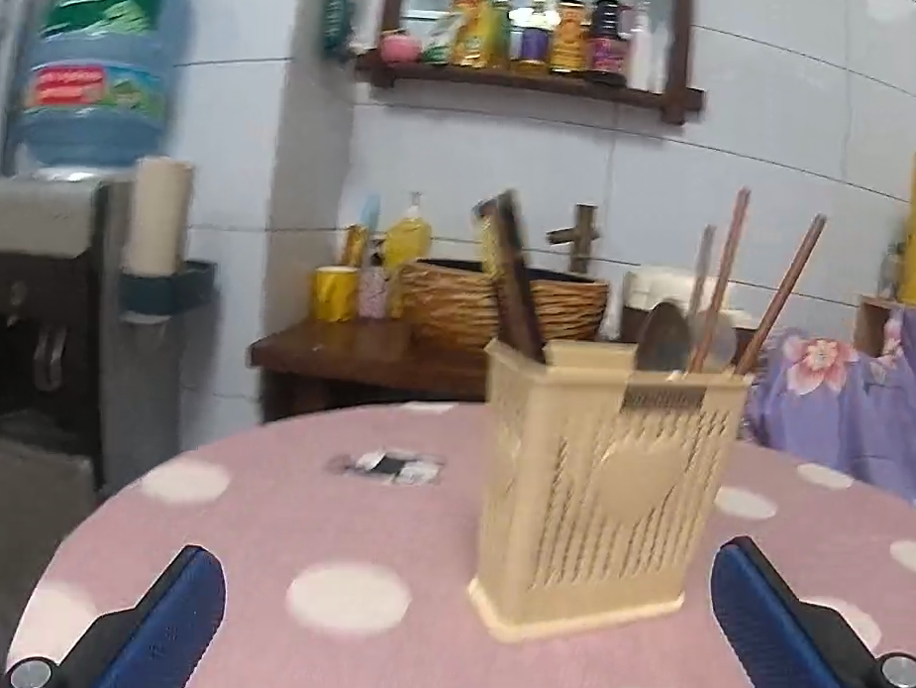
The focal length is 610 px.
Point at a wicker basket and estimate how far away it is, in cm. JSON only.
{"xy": [447, 300], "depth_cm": 95.6}
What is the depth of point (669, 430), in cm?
30.7
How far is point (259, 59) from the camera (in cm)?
89.2
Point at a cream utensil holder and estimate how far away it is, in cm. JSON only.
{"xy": [606, 457], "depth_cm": 29.6}
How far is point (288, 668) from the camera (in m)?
0.27
